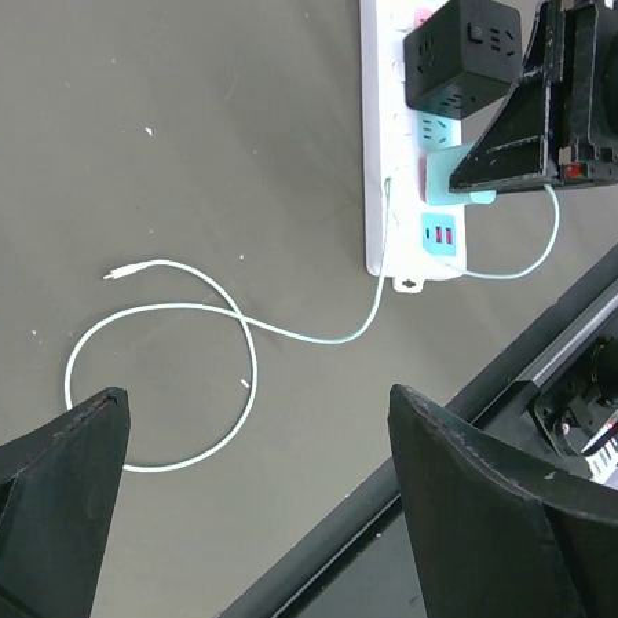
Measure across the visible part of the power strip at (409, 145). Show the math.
Actual size: about 7.6 cm
Edge pixels: (363, 147), (458, 144)
Size in pixels = sqrt((458 - 363)^2 + (147 - 144)^2) = 95 px
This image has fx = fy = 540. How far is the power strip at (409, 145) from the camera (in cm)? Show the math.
Distance from the camera = focal length * actual size / size in pixels = 540 * 7.6 / 95 = 43.2 cm
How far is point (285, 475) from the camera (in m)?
0.388
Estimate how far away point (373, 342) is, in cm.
42.4
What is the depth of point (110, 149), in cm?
35.7
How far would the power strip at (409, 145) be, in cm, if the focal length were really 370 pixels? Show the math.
Distance from the camera = focal length * actual size / size in pixels = 370 * 7.6 / 95 = 29.6 cm
